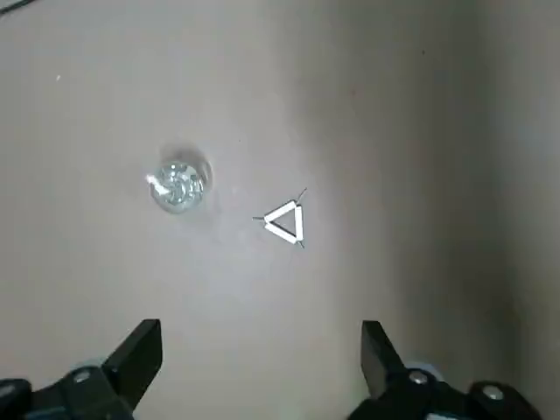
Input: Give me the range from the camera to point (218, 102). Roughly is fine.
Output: 507mm.
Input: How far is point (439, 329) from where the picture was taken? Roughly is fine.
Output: 611mm.
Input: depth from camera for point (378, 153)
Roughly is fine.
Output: 529mm.
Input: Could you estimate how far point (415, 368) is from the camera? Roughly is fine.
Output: 101mm.
